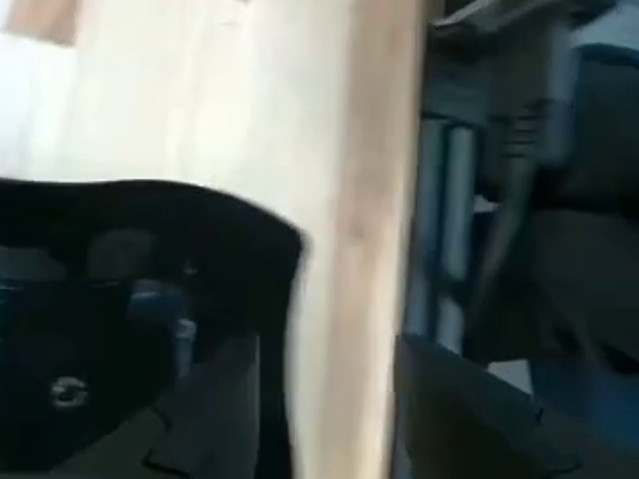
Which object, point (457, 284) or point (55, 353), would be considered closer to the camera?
point (55, 353)

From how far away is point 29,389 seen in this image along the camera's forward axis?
0.372ft

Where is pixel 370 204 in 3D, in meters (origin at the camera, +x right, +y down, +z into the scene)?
(0.014, -0.010, 0.170)

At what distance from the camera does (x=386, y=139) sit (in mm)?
175

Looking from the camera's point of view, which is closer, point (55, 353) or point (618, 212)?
point (55, 353)

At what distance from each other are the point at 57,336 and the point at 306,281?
0.067m

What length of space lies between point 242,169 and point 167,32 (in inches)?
1.59

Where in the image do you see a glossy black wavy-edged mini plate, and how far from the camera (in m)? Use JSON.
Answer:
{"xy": [38, 346], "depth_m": 0.114}

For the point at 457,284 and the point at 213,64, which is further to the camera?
the point at 457,284

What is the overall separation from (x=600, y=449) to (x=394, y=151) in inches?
4.80

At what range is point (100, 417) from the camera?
0.118m

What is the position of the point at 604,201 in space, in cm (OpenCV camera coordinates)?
(26.2, -3.5, 54.9)

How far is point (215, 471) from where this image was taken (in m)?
0.066

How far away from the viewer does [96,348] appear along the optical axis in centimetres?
11.9

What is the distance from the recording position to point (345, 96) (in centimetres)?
17.0

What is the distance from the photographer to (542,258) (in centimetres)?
52.7

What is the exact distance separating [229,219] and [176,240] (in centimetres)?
1.2

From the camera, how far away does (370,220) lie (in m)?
0.169
